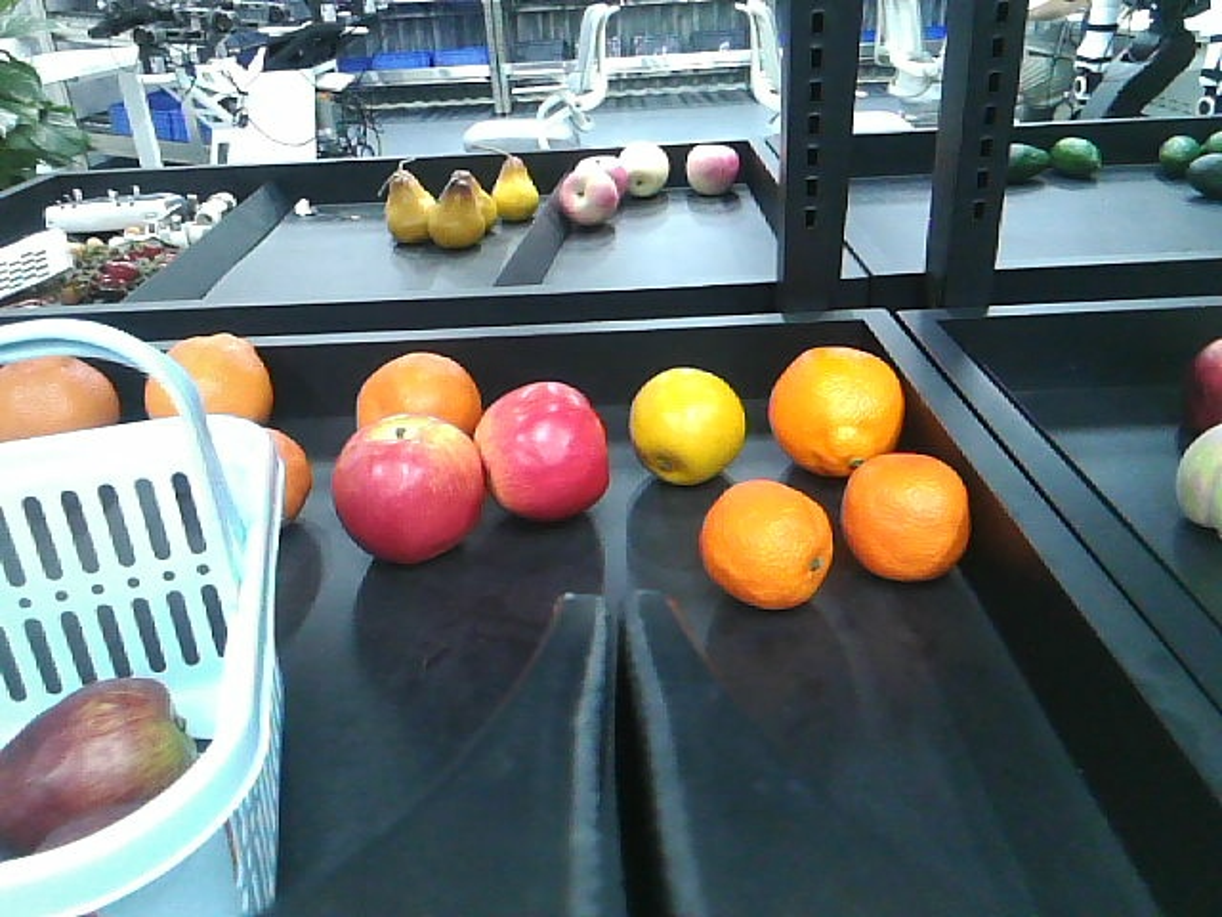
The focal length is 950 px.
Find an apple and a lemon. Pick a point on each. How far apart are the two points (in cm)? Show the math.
Apple: pixel (409, 491), depth ≈ 57.6 cm
Lemon: pixel (684, 419), depth ≈ 65.0 cm
Gap in the image plane ≈ 17.8 cm
Depth gap = 65.0 − 57.6 = 7.4 cm
Straight-line distance = √(gap in the image plane² + depth gap²) = √(17.8² + 7.4²) = 19.3 cm
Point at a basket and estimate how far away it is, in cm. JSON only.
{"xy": [142, 524], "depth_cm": 47.9}
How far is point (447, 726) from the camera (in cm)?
48.2
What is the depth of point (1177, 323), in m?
0.763
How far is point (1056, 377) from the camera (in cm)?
78.6
